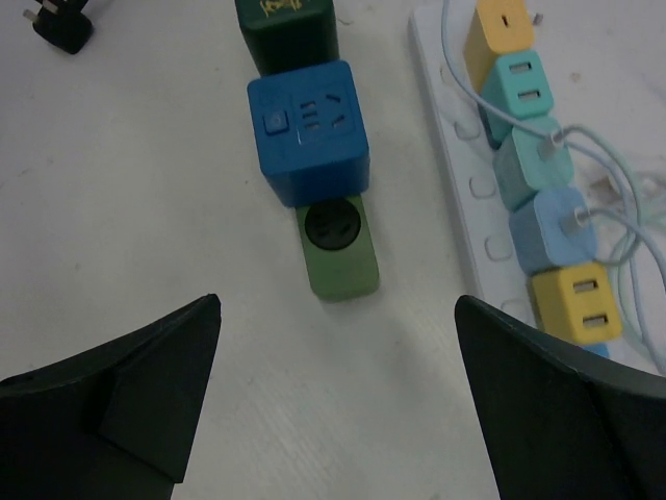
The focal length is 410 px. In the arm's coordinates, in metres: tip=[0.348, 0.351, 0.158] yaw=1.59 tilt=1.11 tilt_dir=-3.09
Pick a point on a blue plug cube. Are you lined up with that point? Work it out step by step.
Blue plug cube: at (313, 148)
Where the gripper would land if it went straight down: (354, 328)
Gap right in the image ≈ -0.016 m
Gap up in the image ≈ 0.087 m
Image right, in the arm's axes = (cos(yaw), sin(yaw)) = (cos(1.59), sin(1.59)) = (-0.019, 1.000)
Image up, in the arm's axes = (-sin(yaw), cos(yaw)) = (-1.000, -0.019)
Move = gap right * image right + gap up * image up = -0.016 * (-0.019, 1.000) + 0.087 * (-1.000, -0.019) = (-0.087, -0.018) m
Goal = tip + move = (0.348, 0.351) + (-0.087, -0.018) = (0.261, 0.333) m
Length of the move = sqrt((-0.087)^2 + (-0.018)^2) = 0.089 m
Lined up (within 0.02 m)? 0.089 >= 0.02, so no
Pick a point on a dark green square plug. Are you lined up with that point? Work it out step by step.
Dark green square plug: at (289, 35)
Where the gripper would land if it went straight down: (354, 328)
Gap right in the image ≈ -0.033 m
Gap up in the image ≈ 0.166 m
Image right, in the arm's axes = (cos(yaw), sin(yaw)) = (cos(1.59), sin(1.59)) = (-0.019, 1.000)
Image up, in the arm's axes = (-sin(yaw), cos(yaw)) = (-1.000, -0.019)
Move = gap right * image right + gap up * image up = -0.033 * (-0.019, 1.000) + 0.166 * (-1.000, -0.019) = (-0.165, -0.036) m
Goal = tip + move = (0.348, 0.351) + (-0.165, -0.036) = (0.183, 0.315) m
Length of the move = sqrt((-0.165)^2 + (-0.036)^2) = 0.169 m
Lined up (within 0.02 m)? 0.169 >= 0.02, so no
